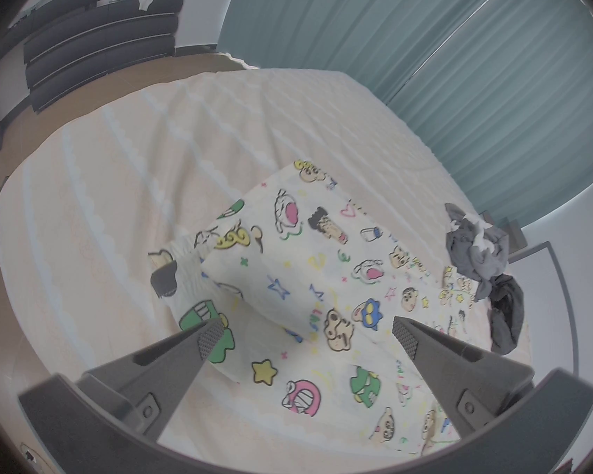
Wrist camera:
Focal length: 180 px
[INFO] the surface at (426, 175) ↔ the surface at (221, 243) distance: 28.9 inches
[INFO] the surface at (303, 350)/the surface at (319, 67) closer to camera: the surface at (303, 350)
[INFO] camera-to-surface at (299, 102) distance: 14.8 inches
[INFO] closer to viewer the surface at (190, 284) vs the surface at (221, 243): the surface at (190, 284)
[INFO] the surface at (426, 175) depth from viewpoint: 22.3 inches
